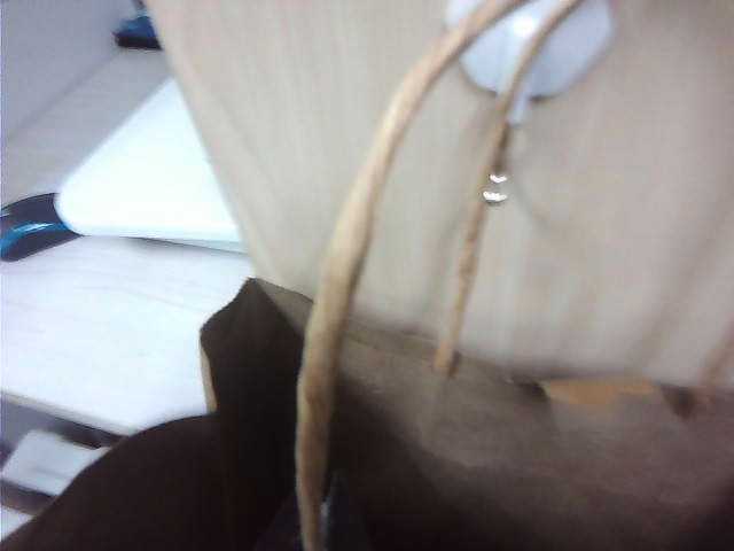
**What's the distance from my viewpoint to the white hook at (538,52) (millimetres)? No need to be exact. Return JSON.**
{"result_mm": 101}

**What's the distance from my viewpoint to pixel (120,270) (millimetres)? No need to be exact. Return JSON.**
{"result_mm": 466}

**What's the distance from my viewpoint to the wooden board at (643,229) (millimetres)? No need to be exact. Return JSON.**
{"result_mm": 131}

